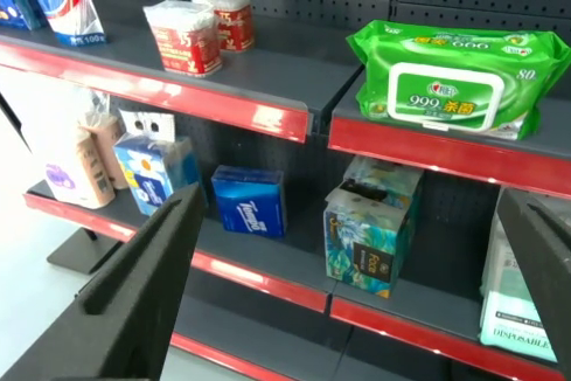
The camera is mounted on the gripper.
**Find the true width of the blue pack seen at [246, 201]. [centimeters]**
Approx. 14.9 cm.

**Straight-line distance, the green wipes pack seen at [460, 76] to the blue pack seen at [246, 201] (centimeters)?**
Approx. 53.7 cm.

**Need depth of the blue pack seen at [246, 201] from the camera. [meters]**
Approx. 0.817 m.

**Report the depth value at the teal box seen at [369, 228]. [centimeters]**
Approx. 63.6 cm.

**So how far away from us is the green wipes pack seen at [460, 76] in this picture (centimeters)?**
Approx. 38.4 cm.

